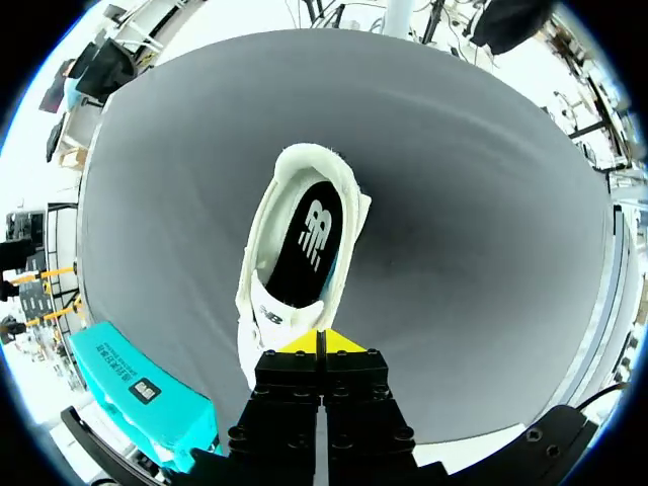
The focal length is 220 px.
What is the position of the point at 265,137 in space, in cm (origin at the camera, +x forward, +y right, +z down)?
(23.5, -7.0, -13.8)

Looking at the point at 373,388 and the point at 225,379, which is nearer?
the point at 373,388

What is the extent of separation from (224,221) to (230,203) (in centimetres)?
2.5

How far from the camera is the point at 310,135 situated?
0.23 meters

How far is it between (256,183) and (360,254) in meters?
0.15

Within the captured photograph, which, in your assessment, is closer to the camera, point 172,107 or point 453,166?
point 453,166

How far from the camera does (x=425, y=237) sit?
22.3 centimetres

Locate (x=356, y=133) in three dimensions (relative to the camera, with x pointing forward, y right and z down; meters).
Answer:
(0.221, 0.040, -0.134)

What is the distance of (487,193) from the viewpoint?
0.677 ft

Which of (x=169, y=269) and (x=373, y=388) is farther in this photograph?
(x=169, y=269)

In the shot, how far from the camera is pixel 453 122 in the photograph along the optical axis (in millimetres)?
202

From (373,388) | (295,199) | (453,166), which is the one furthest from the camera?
(453,166)

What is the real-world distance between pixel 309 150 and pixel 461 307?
0.821ft

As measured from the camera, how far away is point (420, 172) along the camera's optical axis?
21.7cm

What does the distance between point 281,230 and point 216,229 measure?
12.1cm

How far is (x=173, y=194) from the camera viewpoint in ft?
0.85

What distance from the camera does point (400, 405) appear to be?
0.25m

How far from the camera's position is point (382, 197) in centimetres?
22.6

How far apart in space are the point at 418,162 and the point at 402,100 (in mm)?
87

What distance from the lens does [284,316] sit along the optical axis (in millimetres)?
145

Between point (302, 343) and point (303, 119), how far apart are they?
242 millimetres

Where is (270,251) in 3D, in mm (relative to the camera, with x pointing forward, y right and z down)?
(186, -46, 3)

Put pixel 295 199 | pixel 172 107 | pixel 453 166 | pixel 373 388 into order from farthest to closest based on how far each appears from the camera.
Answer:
pixel 172 107, pixel 453 166, pixel 295 199, pixel 373 388
